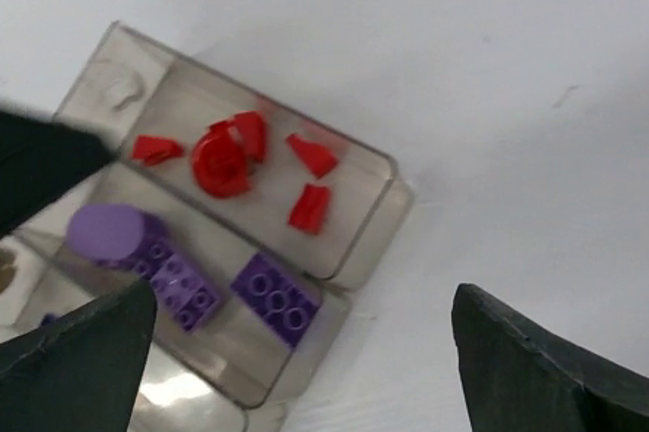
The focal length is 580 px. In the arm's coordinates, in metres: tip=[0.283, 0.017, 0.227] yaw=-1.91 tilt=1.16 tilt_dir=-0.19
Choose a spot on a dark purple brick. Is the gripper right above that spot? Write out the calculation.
Dark purple brick: pixel (269, 291)
Where the gripper would land: (434, 345)
Gap right in the picture ≈ -0.096 m
Gap up in the picture ≈ 0.033 m
Picture right, in the arm's axes = (cos(yaw), sin(yaw)) = (cos(-1.91), sin(-1.91)) = (-0.333, -0.943)
Picture up, in the arm's axes = (-sin(yaw), cos(yaw)) = (0.943, -0.333)
Move = gap right × picture right + gap up × picture up = -0.096 × (-0.333, -0.943) + 0.033 × (0.943, -0.333) = (0.063, 0.080) m
Target = tip + move = (0.283, 0.017) + (0.063, 0.080) = (0.346, 0.097) m
Distance to move = √(0.063² + 0.080²) = 0.102 m
Lined up (within 0.02 m)? 0.102 ≥ 0.02, so no
